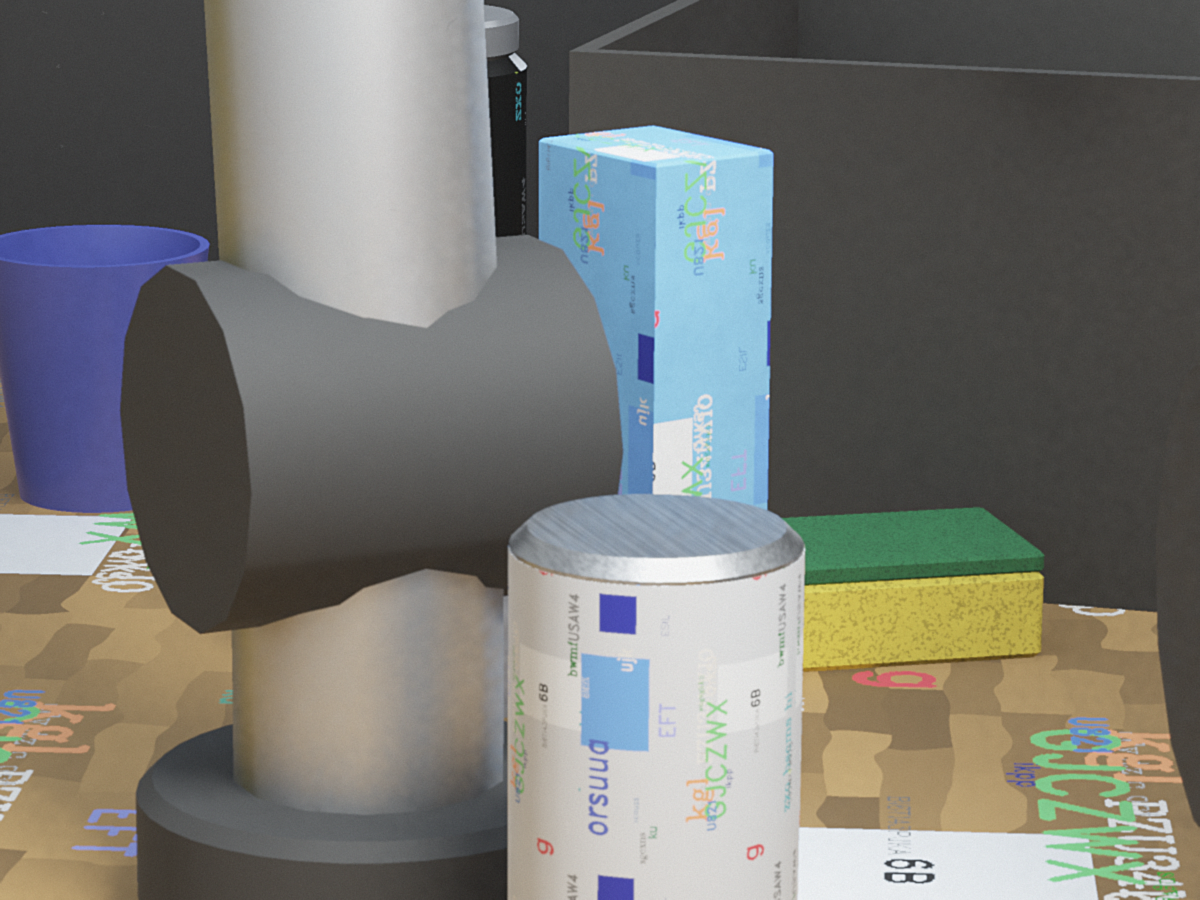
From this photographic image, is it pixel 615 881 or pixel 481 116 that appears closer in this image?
pixel 615 881

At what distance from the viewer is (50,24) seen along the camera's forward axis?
72.62 inches

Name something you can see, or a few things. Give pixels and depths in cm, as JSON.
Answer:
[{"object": "cup", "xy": [74, 353], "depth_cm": 139.2}]

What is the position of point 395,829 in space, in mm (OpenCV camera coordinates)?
(-49, 91, 979)

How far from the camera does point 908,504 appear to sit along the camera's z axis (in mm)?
1313

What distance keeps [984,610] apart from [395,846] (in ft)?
1.04

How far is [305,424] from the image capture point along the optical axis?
0.95 metres

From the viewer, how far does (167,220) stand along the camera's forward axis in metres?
1.86

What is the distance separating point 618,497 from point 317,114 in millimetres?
116

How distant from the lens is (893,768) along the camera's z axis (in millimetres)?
1141

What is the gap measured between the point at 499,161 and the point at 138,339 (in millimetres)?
552

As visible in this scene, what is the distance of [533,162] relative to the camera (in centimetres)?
184.4

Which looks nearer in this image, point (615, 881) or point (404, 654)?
point (615, 881)

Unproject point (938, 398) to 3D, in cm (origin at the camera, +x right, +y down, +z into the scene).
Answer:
(10.8, -1.6, 130.2)

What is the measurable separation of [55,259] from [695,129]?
0.27 meters

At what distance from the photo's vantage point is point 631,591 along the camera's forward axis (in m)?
0.88

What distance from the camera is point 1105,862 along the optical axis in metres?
1.06

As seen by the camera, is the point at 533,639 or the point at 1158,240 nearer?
the point at 533,639
